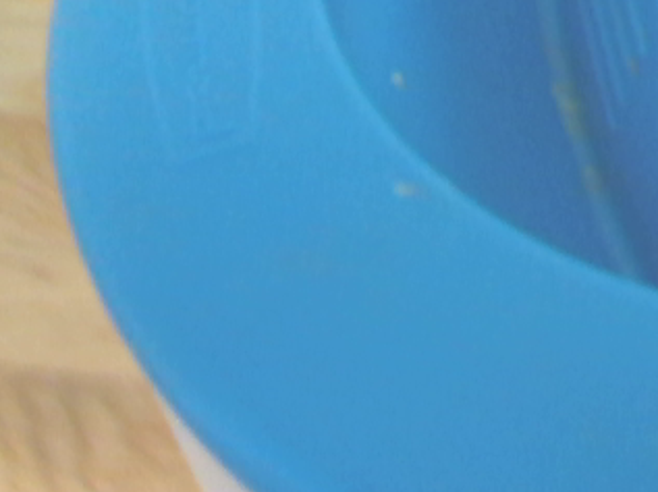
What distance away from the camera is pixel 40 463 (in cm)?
39.9

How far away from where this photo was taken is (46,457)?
400 millimetres

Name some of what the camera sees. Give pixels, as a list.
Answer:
- blue lid [578,248]

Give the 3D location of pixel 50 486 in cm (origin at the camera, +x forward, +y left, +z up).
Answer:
(39.5, 8.6, -7.5)

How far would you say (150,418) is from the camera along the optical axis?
1.332 feet

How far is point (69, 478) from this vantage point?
0.396m

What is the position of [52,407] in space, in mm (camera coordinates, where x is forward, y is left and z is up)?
(408, 88, -52)

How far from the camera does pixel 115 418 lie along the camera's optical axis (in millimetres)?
406

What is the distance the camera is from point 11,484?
395 mm

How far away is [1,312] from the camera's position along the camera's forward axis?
0.425 metres

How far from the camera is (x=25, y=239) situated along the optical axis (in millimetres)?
439
